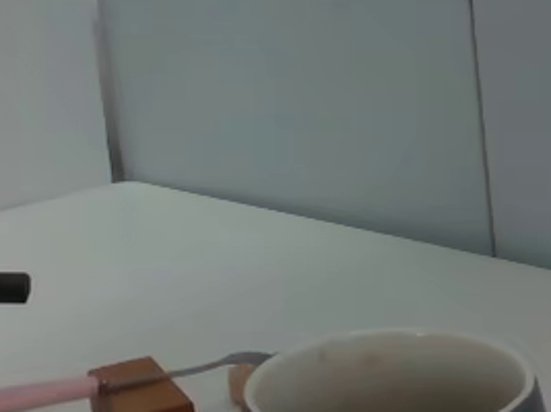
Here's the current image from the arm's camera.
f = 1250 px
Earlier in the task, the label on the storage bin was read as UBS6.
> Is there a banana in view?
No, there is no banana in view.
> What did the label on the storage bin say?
UBS6
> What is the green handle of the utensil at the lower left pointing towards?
The handle is pink, not green; it points right.
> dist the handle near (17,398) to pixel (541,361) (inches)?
Looks like 9.4 inches.
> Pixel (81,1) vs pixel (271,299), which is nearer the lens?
It looks like pixel (271,299) is nearer.
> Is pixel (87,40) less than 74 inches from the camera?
yes
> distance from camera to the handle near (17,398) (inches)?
The depth is 19.8 inches.
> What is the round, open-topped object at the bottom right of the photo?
A cup or mug
